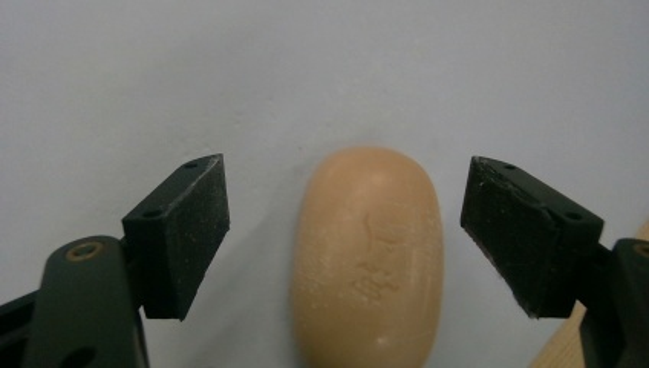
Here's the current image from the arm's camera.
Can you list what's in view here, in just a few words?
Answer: Soap bar, gripper jaws, pale surface, wooden edge
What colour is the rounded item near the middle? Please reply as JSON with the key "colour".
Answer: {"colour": "peach"}
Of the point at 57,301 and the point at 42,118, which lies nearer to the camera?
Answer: The point at 57,301.
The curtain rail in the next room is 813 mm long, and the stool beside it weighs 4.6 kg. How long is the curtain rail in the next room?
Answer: The curtain rail is 813 mm long.
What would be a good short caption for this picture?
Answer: Soap between a gripper's open jaws
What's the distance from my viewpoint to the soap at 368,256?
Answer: 11.5 cm.
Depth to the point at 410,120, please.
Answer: 16.2 cm.
